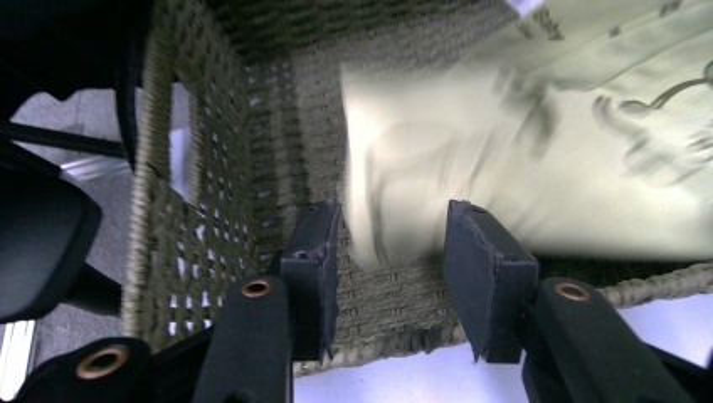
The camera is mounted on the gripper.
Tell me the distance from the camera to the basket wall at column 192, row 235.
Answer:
Depth: 18.3 cm.
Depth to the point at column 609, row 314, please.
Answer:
I'd say 6.0 cm.
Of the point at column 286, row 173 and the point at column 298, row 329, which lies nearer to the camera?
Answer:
That's the point at column 298, row 329.
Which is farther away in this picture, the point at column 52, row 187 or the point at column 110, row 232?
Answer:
The point at column 110, row 232, it's more distant.
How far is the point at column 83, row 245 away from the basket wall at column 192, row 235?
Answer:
That's roughly 9.8 cm.
